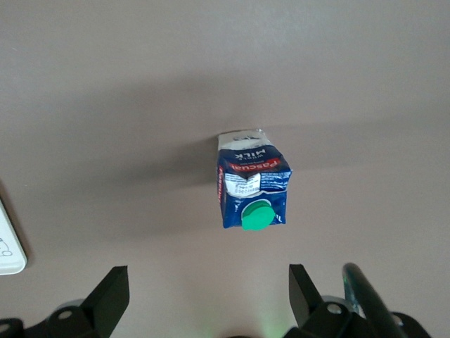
- At which pixel can you see the cap, and how far away, in centimeters?
- 256,216, 26 centimeters
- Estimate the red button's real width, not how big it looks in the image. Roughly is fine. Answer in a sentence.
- This photo doesn't show any red button.
